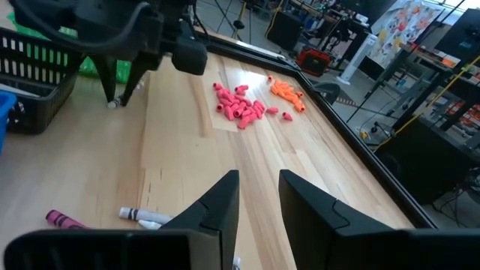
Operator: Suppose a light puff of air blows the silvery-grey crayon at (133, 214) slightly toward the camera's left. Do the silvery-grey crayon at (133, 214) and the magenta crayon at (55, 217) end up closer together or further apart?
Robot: Closer together.
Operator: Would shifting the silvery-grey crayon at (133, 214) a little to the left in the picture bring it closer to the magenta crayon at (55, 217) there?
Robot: Yes.
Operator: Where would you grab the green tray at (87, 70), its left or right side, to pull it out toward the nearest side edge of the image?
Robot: Left.
